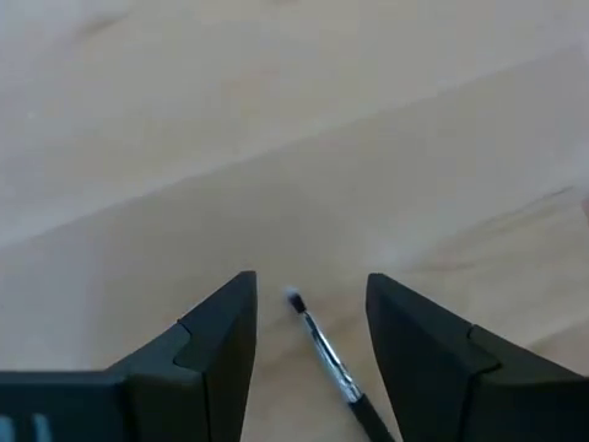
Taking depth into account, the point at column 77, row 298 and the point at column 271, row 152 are 7.5 cm apart.
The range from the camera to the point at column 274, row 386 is 12.5 cm.
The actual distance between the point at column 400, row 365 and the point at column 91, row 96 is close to 11.6 cm.
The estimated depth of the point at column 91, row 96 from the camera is 12.1 cm.
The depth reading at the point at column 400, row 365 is 8.4 cm.
